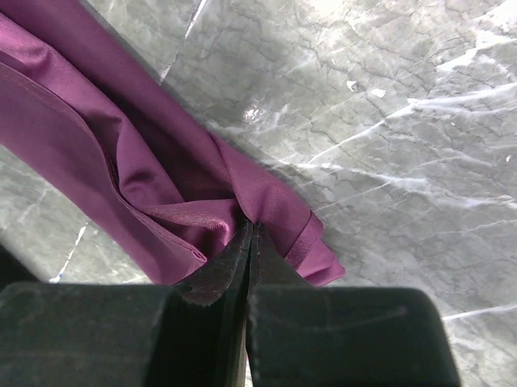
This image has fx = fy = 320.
The cloth @ (x=137, y=161), relative to the gripper: left side or right side?
left

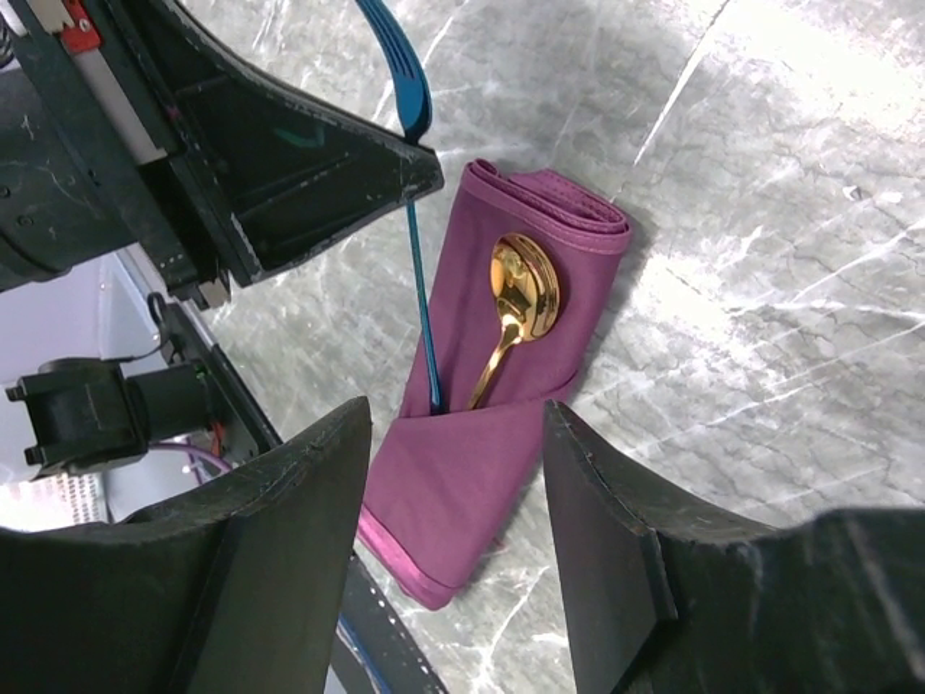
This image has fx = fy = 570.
The purple napkin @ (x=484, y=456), relative to the gripper: left side or right side?
right

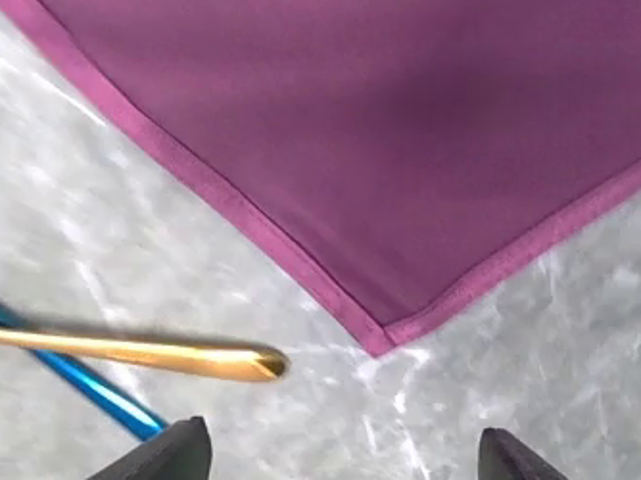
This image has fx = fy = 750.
The spoon @ (x=29, y=342), relative to the gripper: left side or right side?
left

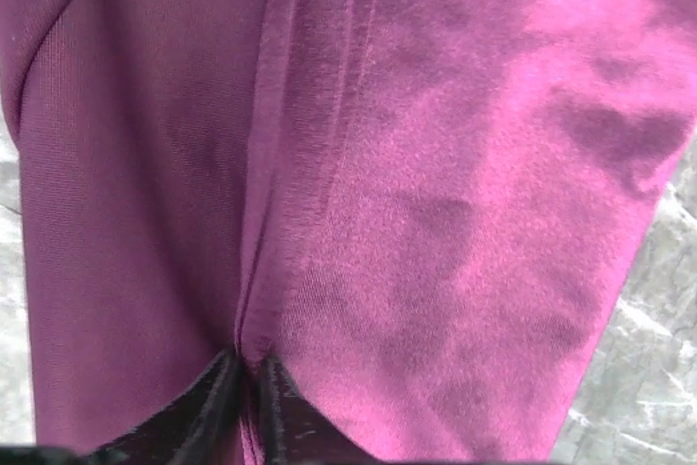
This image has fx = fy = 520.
The cloth @ (x=407, y=219), relative to the gripper: left side or right side?
right

